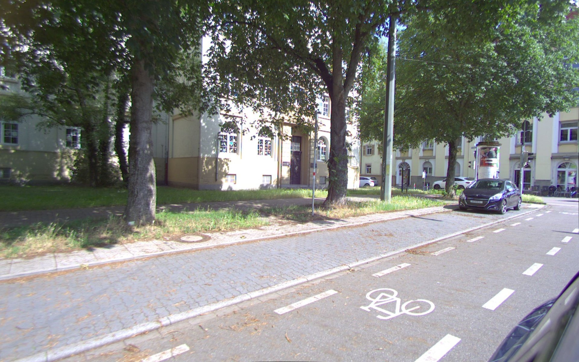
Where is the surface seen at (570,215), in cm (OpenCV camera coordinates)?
(1169, 150, 1228)

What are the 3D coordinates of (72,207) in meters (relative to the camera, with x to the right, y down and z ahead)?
(-6.63, 0.90, 9.30)

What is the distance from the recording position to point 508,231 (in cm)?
858

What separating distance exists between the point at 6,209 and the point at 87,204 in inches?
77.2

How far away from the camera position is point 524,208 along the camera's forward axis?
47.5ft

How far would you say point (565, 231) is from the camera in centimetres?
860

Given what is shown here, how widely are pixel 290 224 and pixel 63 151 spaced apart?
20.4 m

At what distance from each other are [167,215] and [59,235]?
8.35 ft

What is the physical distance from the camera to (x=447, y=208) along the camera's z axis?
13.1 metres

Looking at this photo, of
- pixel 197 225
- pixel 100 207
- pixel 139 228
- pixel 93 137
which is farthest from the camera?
pixel 93 137

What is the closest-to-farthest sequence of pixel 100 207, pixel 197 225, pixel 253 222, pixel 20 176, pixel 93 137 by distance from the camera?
pixel 197 225, pixel 253 222, pixel 100 207, pixel 93 137, pixel 20 176

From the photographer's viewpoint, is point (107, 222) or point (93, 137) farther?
point (93, 137)

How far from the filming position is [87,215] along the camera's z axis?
26.6 ft

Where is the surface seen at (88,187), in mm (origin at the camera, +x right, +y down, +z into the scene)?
(-12077, 571, 18305)

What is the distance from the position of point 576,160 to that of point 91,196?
40653 mm

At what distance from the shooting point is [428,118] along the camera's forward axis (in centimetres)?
1979

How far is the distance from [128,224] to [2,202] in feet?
22.3

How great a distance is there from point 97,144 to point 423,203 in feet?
53.6

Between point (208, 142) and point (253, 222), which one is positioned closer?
point (253, 222)

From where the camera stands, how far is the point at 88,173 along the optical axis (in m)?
18.2

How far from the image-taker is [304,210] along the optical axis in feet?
34.6

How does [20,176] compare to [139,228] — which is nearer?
[139,228]

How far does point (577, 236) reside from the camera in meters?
8.05
